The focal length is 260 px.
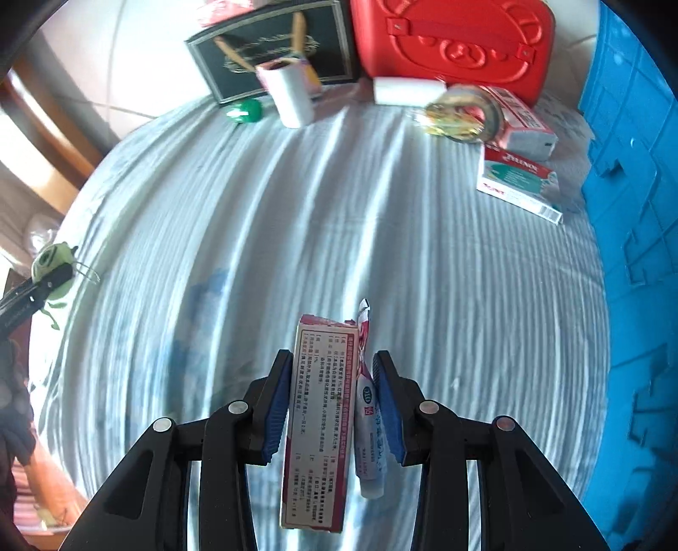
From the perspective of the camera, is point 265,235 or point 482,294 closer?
point 482,294

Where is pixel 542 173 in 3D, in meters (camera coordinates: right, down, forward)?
(0.245, -0.137, 0.211)

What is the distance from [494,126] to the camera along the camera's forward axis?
20.5cm

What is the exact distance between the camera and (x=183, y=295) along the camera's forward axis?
9.74 inches

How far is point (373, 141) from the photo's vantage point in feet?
0.92

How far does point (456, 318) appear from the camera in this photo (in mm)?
197

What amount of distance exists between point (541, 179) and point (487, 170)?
0.247ft

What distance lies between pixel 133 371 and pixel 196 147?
360 mm

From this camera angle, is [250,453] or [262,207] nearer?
[250,453]

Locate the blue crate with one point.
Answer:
(636, 211)

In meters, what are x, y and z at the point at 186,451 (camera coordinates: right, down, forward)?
(-0.046, 0.050, 0.060)

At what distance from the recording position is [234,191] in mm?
287

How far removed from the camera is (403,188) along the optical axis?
9.79 inches

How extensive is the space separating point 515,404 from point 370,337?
13.9 cm

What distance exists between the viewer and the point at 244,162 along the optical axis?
1.003 feet

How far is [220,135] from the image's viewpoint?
0.35 metres

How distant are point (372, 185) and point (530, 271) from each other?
18.2 centimetres

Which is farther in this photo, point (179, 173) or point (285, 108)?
point (179, 173)
